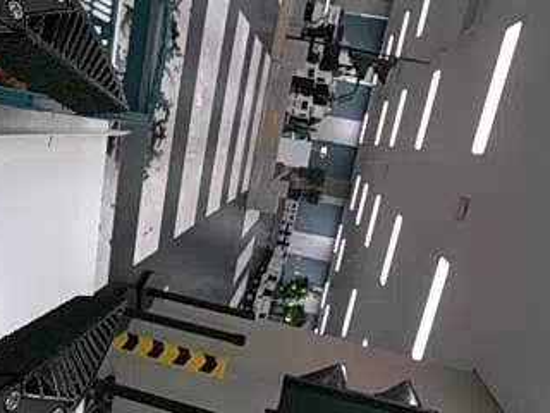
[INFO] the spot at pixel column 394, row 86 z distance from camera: 953.6 cm
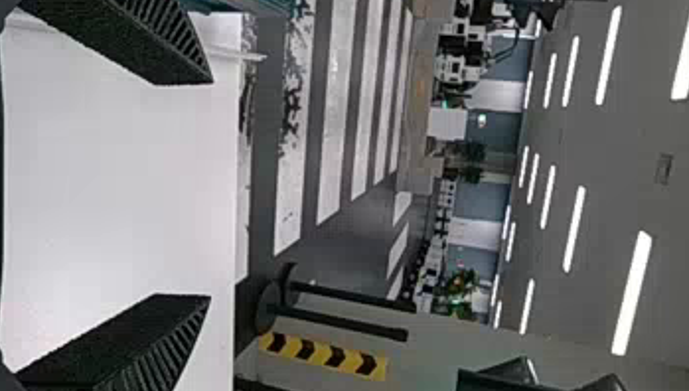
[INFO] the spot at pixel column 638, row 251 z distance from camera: 370.6 cm
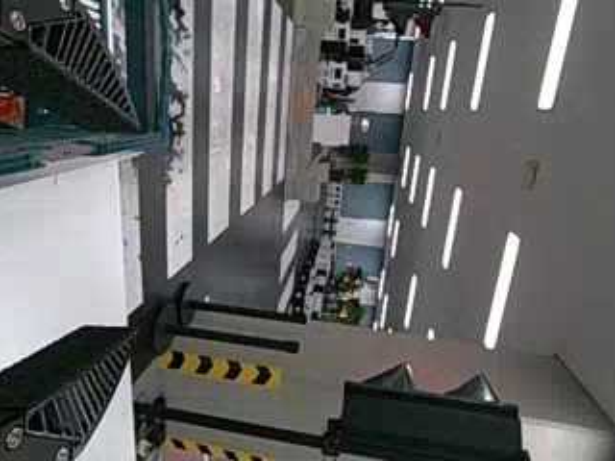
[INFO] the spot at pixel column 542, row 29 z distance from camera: 404.2 cm
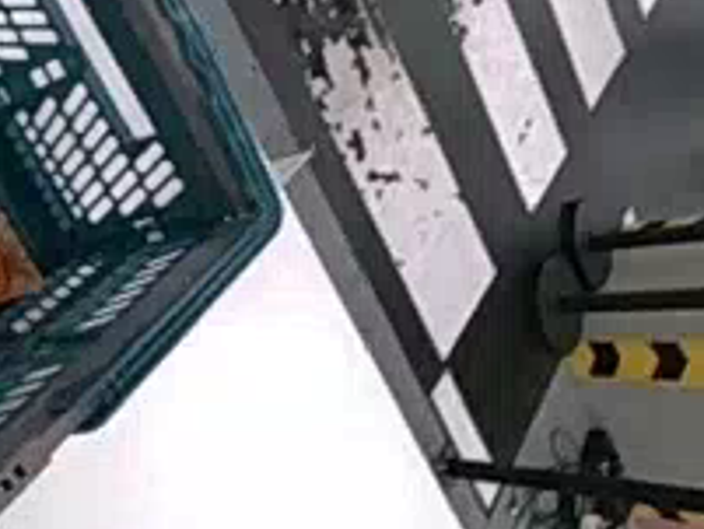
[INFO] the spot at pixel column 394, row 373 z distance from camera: 195.2 cm
